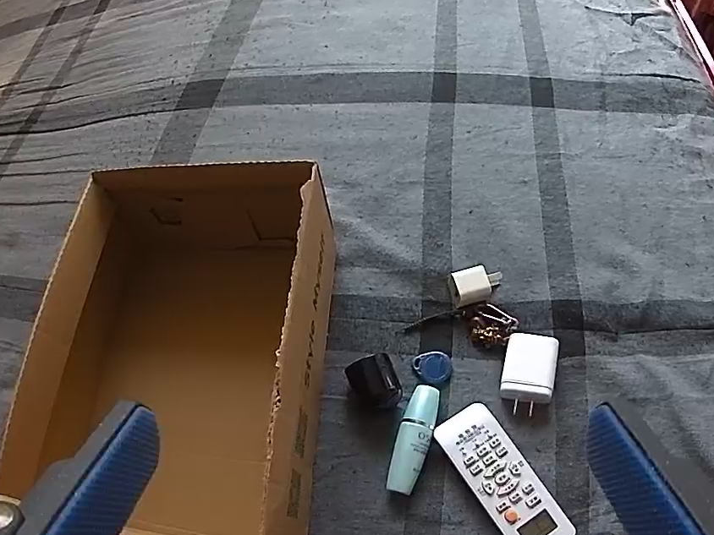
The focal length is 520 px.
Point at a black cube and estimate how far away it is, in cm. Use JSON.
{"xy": [376, 380], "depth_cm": 38.9}
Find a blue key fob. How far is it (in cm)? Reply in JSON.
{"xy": [429, 368], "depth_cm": 41.6}
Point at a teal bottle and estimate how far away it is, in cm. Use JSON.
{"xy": [414, 439], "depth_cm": 37.2}
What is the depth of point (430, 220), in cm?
49.3
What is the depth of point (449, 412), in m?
0.398
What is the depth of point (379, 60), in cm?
62.0
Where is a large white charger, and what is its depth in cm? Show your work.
Location: (528, 366)
Endpoints: (524, 404), (534, 333)
Apparent span = sqrt((534 - 524)^2 + (404 - 333)^2) = 72 px
Actual span ≈ 5.7 cm
Depth = focal length * actual span / apparent span = 520 * 5.7 / 72 = 41.2 cm
